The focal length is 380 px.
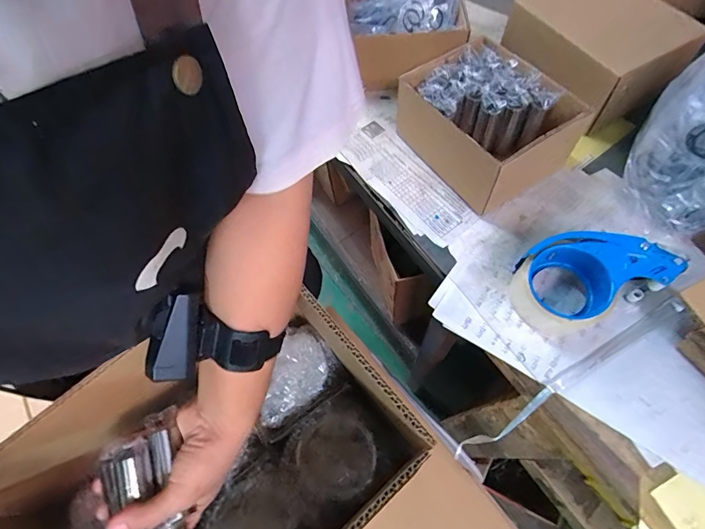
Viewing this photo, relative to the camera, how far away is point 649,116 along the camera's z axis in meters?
0.442

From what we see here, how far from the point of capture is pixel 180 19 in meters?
0.152

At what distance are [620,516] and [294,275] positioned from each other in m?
0.562

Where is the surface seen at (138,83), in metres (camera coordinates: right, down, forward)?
(-0.083, -0.070, 0.149)

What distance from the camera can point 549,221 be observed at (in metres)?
0.478

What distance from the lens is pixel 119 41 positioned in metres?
0.140

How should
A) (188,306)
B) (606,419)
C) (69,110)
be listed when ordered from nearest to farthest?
(69,110) < (188,306) < (606,419)

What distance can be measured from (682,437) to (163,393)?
51.0 centimetres

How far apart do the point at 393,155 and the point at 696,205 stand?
35.1 cm

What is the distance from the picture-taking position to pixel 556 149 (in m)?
0.490

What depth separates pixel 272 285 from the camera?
0.298 m

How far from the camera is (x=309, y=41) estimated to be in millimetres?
218

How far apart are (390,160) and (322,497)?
1.360 ft

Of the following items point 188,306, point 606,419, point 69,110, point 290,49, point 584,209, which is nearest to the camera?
point 69,110

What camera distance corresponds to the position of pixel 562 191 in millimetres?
486

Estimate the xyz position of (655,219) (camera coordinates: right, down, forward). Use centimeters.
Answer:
(35.2, -5.3, 44.6)

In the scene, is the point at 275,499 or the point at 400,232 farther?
the point at 400,232

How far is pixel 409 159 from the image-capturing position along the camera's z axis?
53.8 centimetres

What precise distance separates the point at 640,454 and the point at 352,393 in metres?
0.288

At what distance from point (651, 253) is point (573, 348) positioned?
122 mm

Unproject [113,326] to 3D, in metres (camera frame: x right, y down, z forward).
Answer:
(-0.160, 0.041, 0.258)

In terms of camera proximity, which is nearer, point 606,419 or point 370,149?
point 606,419

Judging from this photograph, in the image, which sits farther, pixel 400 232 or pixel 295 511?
pixel 400 232
